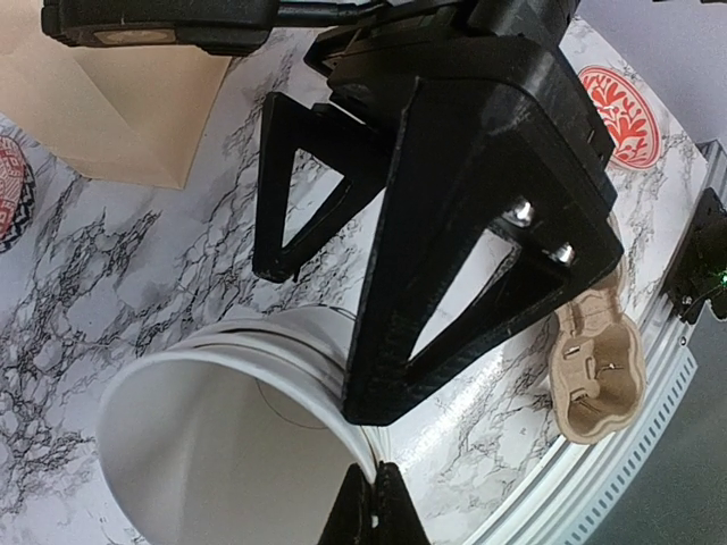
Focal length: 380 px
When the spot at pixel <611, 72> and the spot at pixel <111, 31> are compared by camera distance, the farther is the spot at pixel <611, 72>.
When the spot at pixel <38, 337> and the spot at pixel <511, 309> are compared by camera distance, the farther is the spot at pixel <38, 337>.
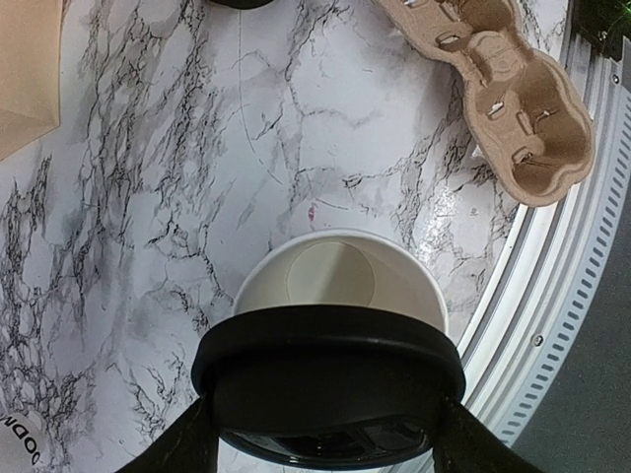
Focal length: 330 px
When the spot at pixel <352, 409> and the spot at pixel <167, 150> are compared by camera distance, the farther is the spot at pixel <167, 150>.
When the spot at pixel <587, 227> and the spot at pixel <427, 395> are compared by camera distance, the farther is the spot at pixel <587, 227>.
